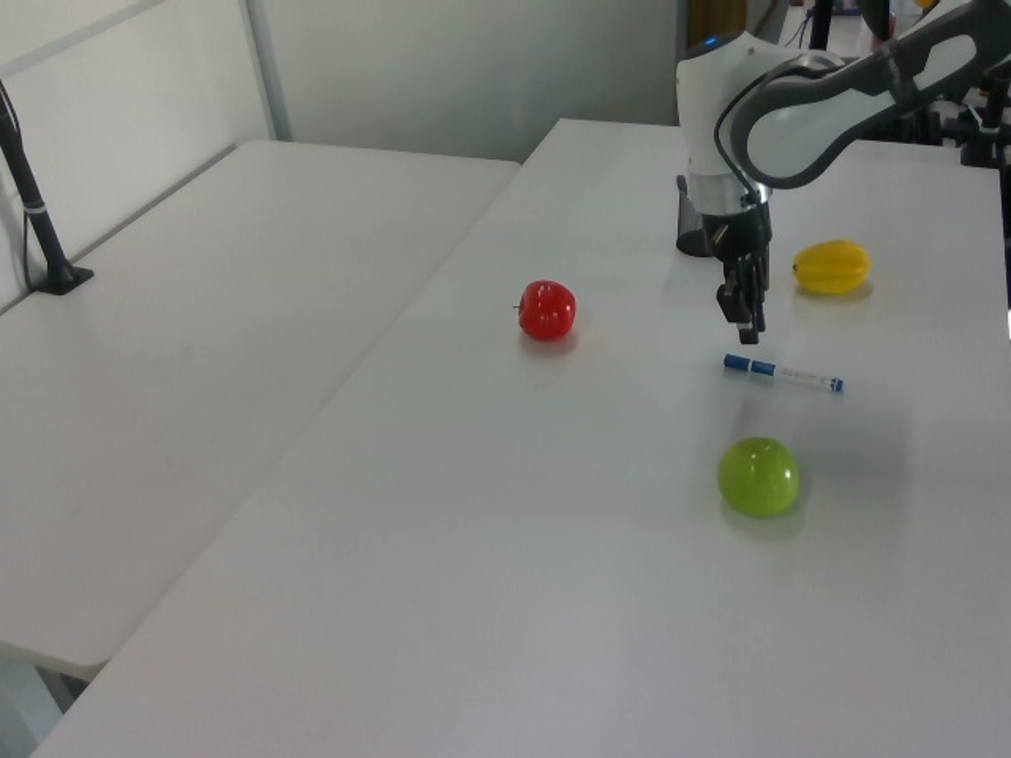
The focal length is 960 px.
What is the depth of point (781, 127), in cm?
89.1
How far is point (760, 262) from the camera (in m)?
1.12
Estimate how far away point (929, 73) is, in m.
0.84
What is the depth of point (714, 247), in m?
1.09
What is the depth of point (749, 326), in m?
1.14
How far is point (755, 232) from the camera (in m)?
1.07
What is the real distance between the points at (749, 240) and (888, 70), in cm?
26.4
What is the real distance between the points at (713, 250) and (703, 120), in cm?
15.8
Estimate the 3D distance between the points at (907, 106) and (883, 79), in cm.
3.3
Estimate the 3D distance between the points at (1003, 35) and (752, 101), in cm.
21.2
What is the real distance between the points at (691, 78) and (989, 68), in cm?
28.2
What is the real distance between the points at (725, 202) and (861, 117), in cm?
19.9
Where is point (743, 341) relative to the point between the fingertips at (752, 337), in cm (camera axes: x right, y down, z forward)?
-1.7, 0.7, -2.1
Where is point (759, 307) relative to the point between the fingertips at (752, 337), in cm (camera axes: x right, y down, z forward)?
0.5, -3.6, -1.1
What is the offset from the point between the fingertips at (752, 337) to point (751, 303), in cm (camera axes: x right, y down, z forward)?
-1.6, -3.6, -5.3
